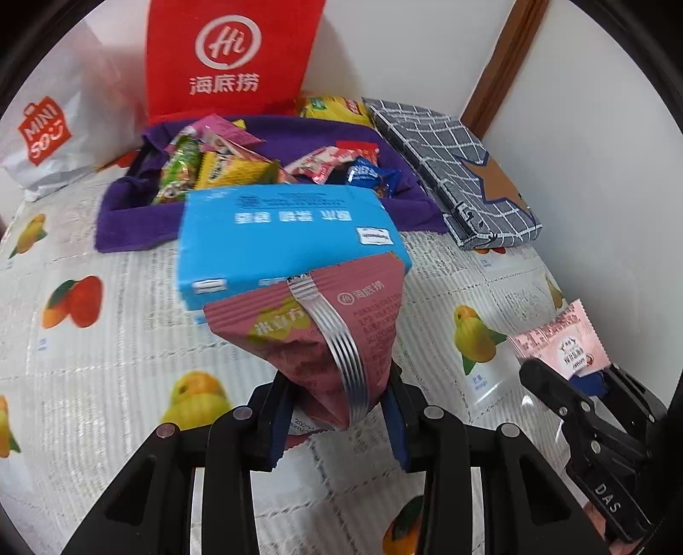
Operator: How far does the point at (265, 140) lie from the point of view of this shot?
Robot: Estimated at 31.6 cm.
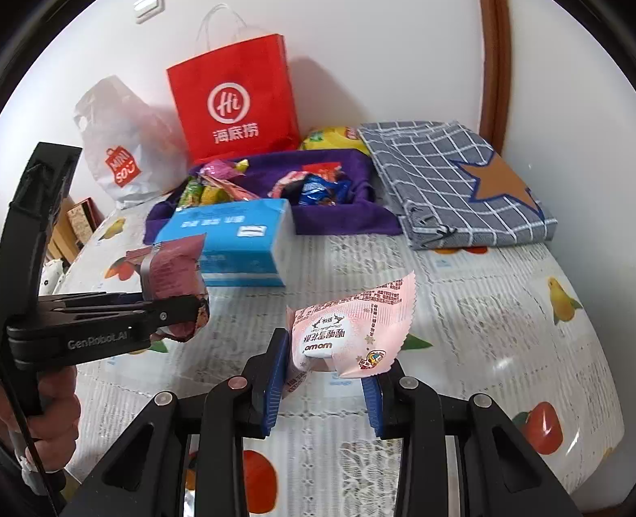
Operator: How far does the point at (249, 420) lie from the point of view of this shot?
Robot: Estimated at 6.3 cm.
